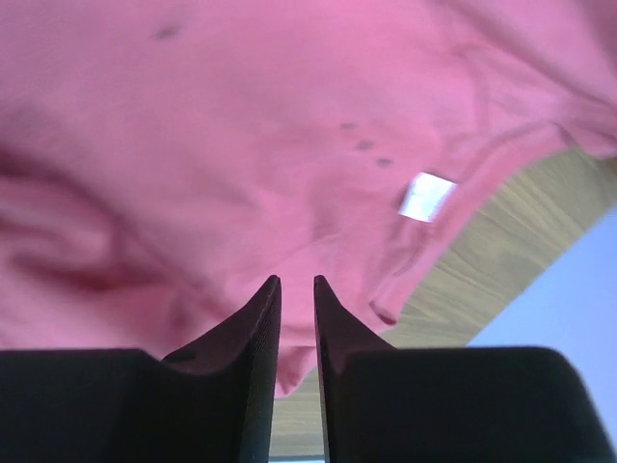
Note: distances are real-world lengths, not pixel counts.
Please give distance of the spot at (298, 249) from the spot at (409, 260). about 7.8 centimetres
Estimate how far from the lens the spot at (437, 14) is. about 14.8 centimetres
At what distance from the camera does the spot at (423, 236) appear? about 22.8 centimetres
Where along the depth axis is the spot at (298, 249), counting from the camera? about 20.1 centimetres
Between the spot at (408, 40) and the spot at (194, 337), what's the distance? about 17.9 centimetres
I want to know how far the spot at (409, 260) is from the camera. about 23.8 centimetres
